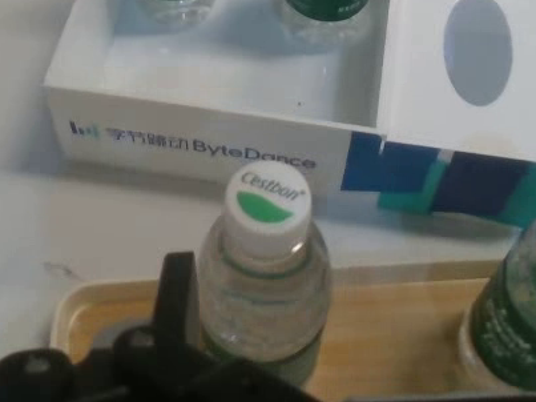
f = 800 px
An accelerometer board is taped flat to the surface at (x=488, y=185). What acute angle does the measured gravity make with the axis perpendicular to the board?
89°

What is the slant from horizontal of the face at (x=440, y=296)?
1°

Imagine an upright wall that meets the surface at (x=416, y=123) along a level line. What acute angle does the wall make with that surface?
86°

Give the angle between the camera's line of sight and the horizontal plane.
60°

